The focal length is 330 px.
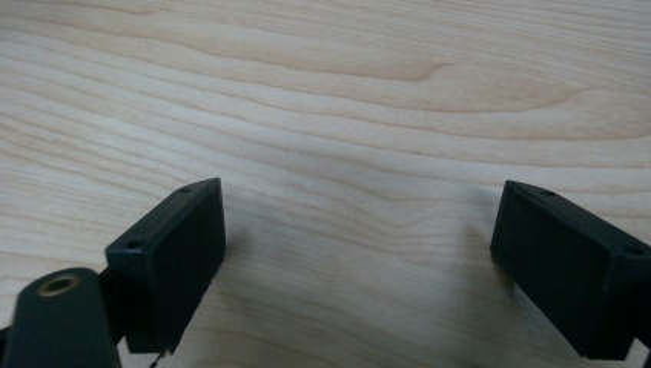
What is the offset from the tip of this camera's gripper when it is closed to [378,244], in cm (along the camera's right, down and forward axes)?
(0.7, 1.2, -1.0)

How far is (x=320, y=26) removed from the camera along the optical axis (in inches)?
5.80

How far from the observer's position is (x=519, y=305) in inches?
3.69

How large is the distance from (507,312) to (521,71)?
96mm

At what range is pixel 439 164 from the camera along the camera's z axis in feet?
0.377

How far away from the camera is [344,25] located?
0.148 metres

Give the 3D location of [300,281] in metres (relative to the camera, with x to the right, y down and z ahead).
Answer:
(-0.007, 0.029, 0.097)

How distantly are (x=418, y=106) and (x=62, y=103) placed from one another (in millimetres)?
137

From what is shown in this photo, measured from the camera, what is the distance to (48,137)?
12.1 cm

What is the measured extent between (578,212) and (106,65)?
16.9cm

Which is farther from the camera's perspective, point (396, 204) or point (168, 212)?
point (396, 204)

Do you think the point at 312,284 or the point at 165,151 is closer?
the point at 312,284

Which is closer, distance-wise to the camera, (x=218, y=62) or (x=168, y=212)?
(x=168, y=212)

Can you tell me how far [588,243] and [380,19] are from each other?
0.410ft

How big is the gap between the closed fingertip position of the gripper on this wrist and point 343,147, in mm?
20

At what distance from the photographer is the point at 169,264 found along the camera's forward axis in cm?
6.5

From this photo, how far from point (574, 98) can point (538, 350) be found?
0.095 metres

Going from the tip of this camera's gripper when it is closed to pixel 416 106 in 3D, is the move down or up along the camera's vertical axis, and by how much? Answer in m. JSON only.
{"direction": "up", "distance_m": 0.036}

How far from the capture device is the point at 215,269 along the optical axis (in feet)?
0.315

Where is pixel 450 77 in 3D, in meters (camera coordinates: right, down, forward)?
(0.050, -0.043, 0.133)

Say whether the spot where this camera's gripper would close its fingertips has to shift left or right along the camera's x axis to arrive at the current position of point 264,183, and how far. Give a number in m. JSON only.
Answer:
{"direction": "left", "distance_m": 0.029}

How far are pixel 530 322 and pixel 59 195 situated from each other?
0.495ft

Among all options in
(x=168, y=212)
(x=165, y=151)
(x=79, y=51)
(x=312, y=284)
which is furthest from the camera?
(x=79, y=51)

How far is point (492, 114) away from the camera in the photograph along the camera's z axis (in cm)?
12.5

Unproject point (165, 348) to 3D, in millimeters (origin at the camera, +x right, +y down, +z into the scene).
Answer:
(-31, 32, 65)

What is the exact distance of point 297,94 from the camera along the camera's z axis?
0.425 ft

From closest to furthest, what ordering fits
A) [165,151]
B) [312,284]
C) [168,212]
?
[168,212] < [312,284] < [165,151]
